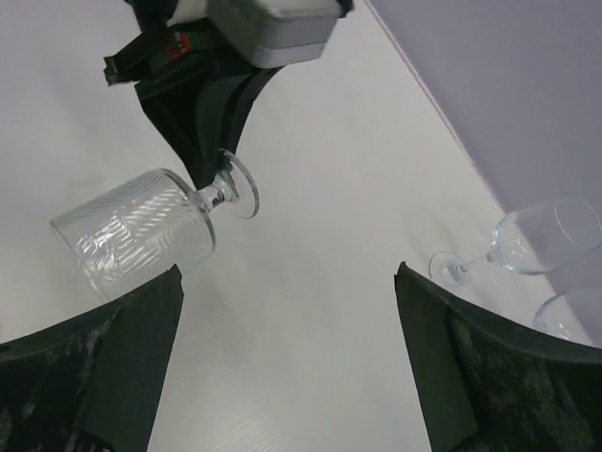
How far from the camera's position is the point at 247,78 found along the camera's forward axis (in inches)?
8.53

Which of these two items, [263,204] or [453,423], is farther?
[263,204]

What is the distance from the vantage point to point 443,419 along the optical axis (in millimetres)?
100

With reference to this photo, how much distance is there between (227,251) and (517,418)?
40.0 centimetres

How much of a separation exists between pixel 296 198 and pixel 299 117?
0.453 ft

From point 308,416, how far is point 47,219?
1.144 feet

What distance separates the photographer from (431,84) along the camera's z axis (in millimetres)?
688

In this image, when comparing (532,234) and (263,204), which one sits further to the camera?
(263,204)

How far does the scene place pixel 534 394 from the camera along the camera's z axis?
0.198ft

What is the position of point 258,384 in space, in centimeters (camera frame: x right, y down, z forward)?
(-4.6, 16.9, 39.9)

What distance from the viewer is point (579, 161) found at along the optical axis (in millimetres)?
520

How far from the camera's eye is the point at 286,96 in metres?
0.57

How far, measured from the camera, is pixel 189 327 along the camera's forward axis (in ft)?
1.31

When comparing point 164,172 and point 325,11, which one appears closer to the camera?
point 325,11

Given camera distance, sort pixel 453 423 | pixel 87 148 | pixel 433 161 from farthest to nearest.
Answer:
pixel 433 161 → pixel 87 148 → pixel 453 423

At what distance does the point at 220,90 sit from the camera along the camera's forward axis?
0.21 meters

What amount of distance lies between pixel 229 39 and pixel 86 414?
0.14m

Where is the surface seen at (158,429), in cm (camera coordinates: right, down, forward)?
(-13.6, 19.4, 35.5)

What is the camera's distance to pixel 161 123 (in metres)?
0.26

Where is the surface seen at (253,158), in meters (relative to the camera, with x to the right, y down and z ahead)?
(-0.064, -0.090, 0.509)

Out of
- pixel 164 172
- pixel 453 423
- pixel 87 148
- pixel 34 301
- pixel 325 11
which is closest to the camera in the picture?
pixel 453 423

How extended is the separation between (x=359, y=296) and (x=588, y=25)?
44.3 cm

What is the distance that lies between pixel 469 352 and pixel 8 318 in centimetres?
41.7
